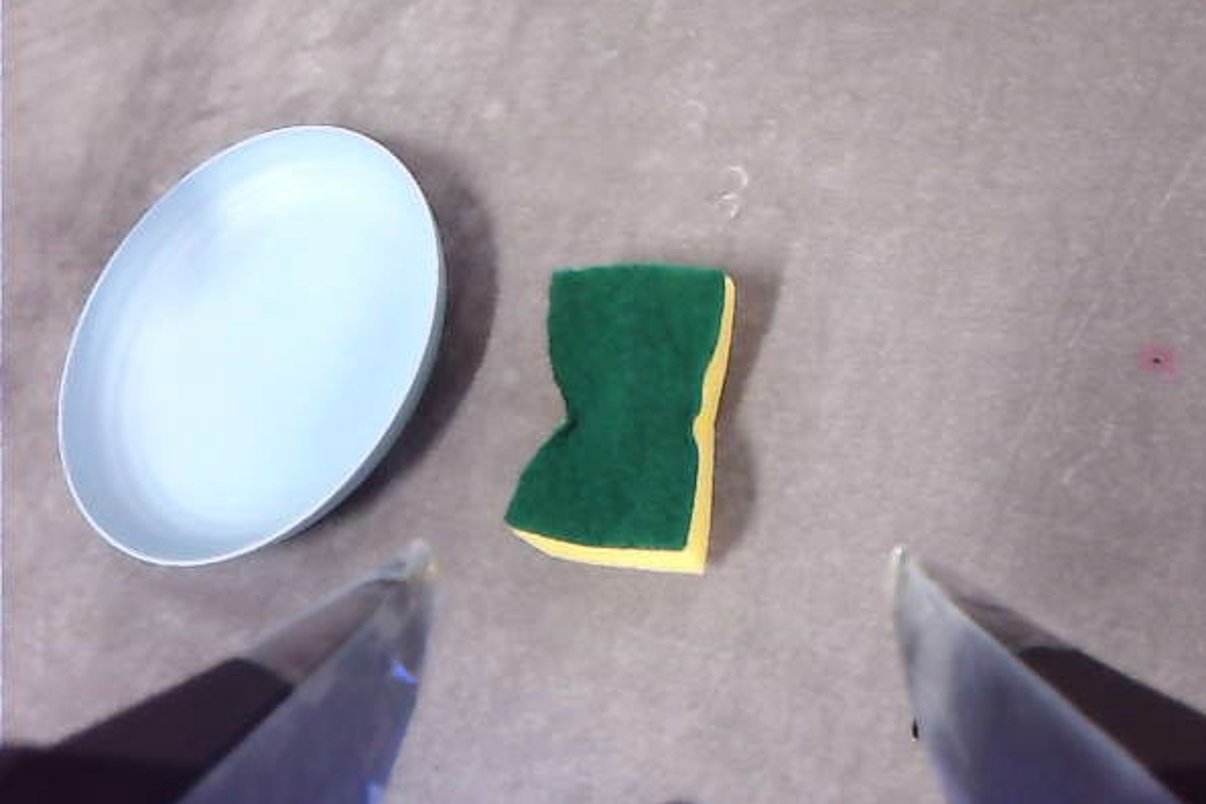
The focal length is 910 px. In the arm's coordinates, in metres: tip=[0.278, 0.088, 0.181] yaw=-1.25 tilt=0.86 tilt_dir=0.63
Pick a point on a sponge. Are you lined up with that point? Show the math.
Sponge: pixel (616, 492)
Where the gripper would land if lowered vertically: (843, 706)
Error right in the picture ≈ -0.063 m
Error up in the picture ≈ 0.063 m
Picture right, in the arm's axes = (cos(yaw), sin(yaw)) = (cos(-1.25), sin(-1.25)) = (0.315, -0.949)
Picture up, in the arm's axes = (-sin(yaw), cos(yaw)) = (0.949, 0.315)
Move = error right × picture right + error up × picture up = -0.063 × (0.315, -0.949) + 0.063 × (0.949, 0.315) = (0.040, 0.080) m
New position = tip + move = (0.278, 0.088) + (0.040, 0.080) = (0.318, 0.168) m
Distance to move = √(0.040² + 0.080²) = 0.089 m
Lined up (within 0.02 m)? 0.089 ≥ 0.02, so no
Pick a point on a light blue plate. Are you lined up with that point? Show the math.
Light blue plate: pixel (254, 348)
Where the gripper would land if lowered vertically: (843, 706)
Error right in the picture ≈ -0.249 m
Error up in the picture ≈ 0.159 m
Picture right, in the arm's axes = (cos(yaw), sin(yaw)) = (cos(-1.25), sin(-1.25)) = (0.315, -0.949)
Picture up, in the arm's axes = (-sin(yaw), cos(yaw)) = (0.949, 0.315)
Move = error right × picture right + error up × picture up = -0.249 × (0.315, -0.949) + 0.159 × (0.949, 0.315) = (0.072, 0.286) m
New position = tip + move = (0.278, 0.088) + (0.072, 0.286) = (0.350, 0.374) m
Distance to move = √(0.072² + 0.286²) = 0.295 m
Lined up (within 0.02 m)? 0.295 ≥ 0.02, so no
